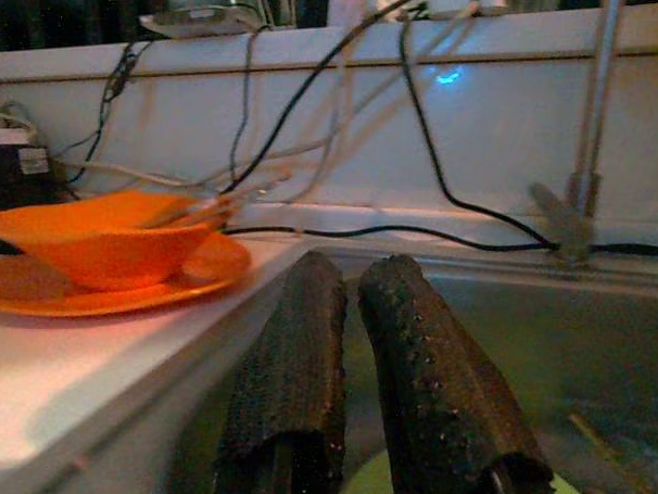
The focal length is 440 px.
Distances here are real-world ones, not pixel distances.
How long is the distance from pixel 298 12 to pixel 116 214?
33.1 centimetres

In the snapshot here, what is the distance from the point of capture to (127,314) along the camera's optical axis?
320mm

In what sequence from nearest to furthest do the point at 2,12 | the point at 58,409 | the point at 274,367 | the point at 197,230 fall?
the point at 274,367
the point at 58,409
the point at 197,230
the point at 2,12

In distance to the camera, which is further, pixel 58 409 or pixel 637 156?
pixel 637 156

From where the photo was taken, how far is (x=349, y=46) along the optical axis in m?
0.451

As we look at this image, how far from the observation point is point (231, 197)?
1.237ft

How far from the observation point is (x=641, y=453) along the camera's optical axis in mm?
387

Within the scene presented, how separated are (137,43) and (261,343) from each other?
58.7 centimetres

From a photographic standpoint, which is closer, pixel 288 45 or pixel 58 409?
pixel 58 409

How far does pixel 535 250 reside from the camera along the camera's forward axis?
45.9cm

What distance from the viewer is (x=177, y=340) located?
285 millimetres

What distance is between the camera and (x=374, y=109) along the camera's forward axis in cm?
48.0

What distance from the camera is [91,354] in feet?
0.875

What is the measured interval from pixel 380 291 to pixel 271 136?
41.6 cm

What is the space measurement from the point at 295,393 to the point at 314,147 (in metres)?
0.473

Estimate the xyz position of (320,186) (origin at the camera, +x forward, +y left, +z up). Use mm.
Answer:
(533, 11, 75)

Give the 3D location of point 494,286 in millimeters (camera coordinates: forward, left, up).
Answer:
(407, -154, -36)

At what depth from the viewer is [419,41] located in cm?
43.7

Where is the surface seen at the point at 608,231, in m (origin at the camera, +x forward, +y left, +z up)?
(0.451, -0.290, 0.016)

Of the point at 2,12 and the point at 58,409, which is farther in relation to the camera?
the point at 2,12

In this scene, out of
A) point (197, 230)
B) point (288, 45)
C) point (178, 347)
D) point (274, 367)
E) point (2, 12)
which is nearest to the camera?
point (274, 367)

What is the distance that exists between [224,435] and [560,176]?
47.6 centimetres

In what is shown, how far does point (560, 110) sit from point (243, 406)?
0.471m
